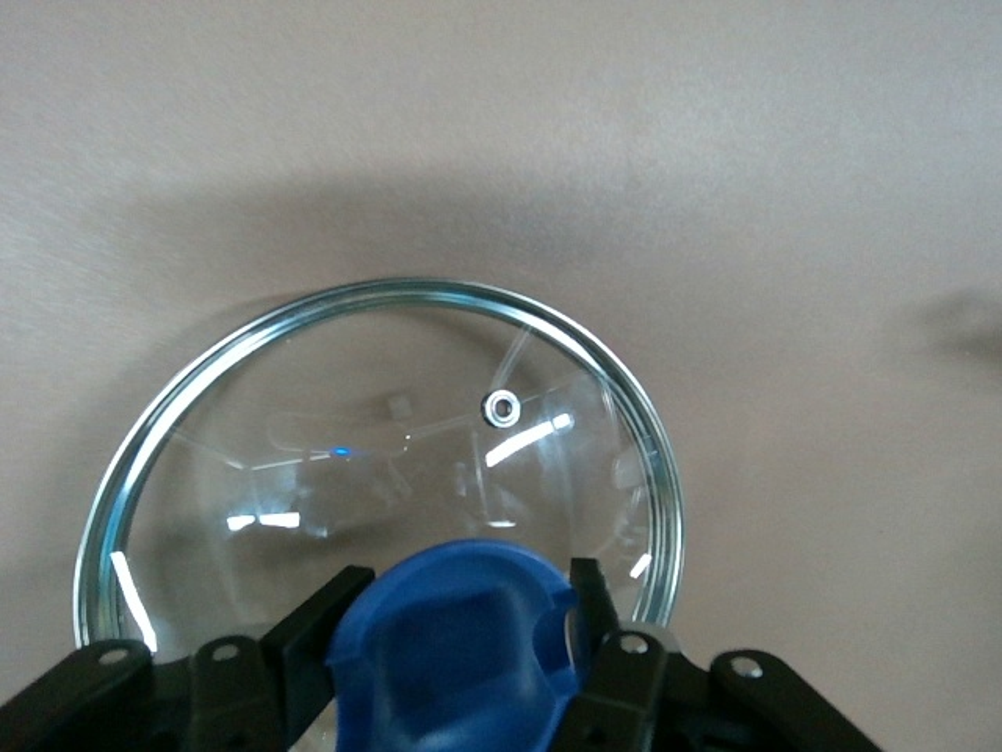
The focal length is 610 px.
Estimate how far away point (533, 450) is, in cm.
18.3
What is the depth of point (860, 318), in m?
0.265
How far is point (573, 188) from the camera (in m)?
0.206
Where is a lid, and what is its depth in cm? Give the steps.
Location: (378, 422)
Endpoints: (102, 483), (667, 440)
Apparent size = √((667 - 102)² + (483 - 440)²) = 567 px
Physical size ≈ 16.0 cm
Depth = focal length · physical size / apparent size = 610 · 16.0 / 567 = 17.2 cm
